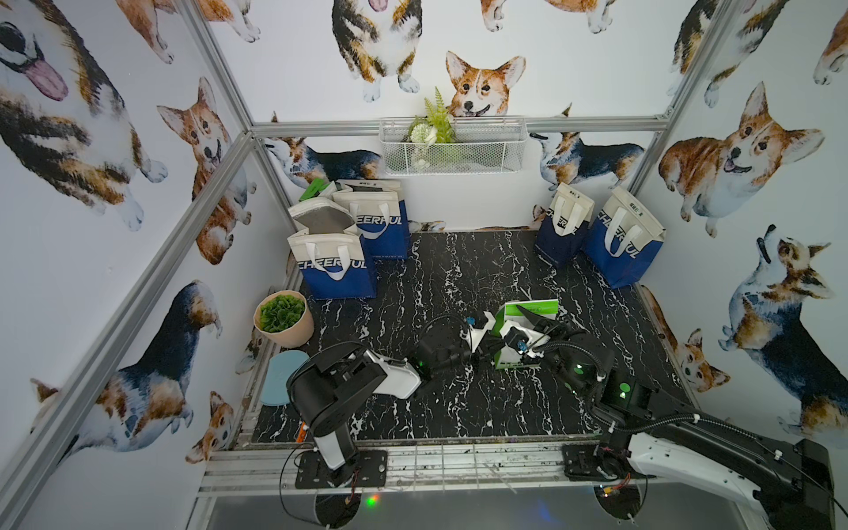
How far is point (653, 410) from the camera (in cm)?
51.7
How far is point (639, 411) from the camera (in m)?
0.521
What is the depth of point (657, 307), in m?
1.052
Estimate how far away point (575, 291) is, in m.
1.072
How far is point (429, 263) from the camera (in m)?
1.146
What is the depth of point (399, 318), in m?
1.011
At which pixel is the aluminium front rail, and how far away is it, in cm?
(522, 461), 76.8 cm
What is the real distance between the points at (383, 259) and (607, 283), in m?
0.753
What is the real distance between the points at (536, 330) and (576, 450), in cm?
36.1
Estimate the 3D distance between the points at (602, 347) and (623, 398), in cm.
9.5
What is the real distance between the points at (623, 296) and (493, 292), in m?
0.416
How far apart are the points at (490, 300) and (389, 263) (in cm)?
37.1
